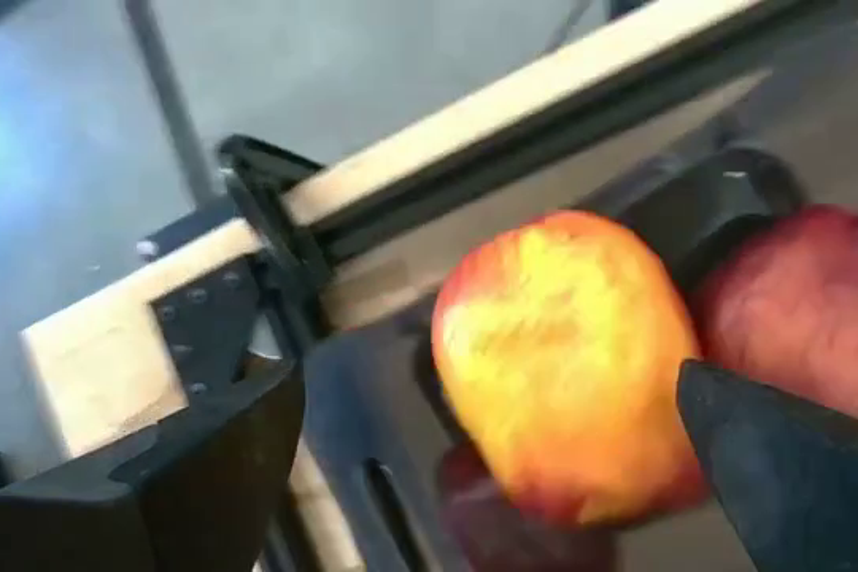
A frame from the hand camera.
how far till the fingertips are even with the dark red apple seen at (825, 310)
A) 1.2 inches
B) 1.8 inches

A)

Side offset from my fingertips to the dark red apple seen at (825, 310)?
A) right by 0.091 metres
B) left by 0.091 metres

A)

